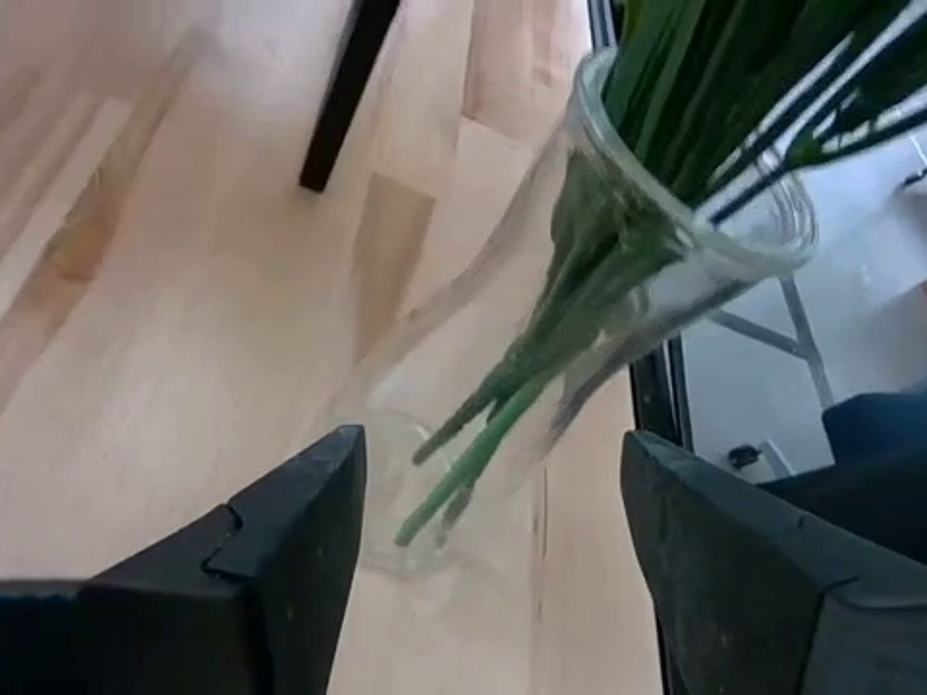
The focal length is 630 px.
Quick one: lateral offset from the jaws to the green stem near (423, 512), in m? Around 0.017 meters left.
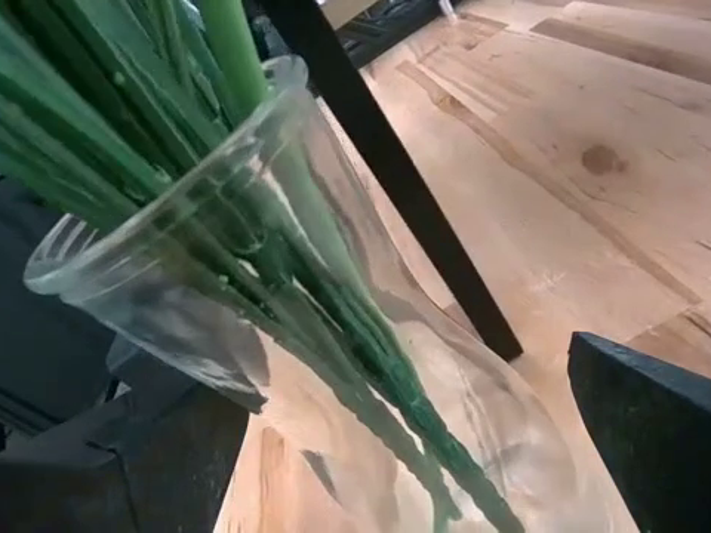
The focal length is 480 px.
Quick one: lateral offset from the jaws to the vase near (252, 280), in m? Around 0.030 meters left.
